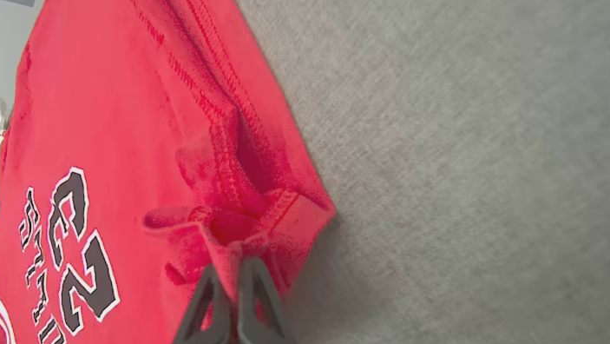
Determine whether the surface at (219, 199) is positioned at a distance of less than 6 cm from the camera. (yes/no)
no
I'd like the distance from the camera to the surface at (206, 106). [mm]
139 mm, roughly.
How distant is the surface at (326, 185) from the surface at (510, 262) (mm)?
My estimate is 47 mm.
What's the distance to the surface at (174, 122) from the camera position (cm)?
Close to 15.4 cm.
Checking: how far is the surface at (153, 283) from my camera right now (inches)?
Looks like 6.4 in.
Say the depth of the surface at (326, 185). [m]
The surface at (326, 185) sits about 0.119 m away.
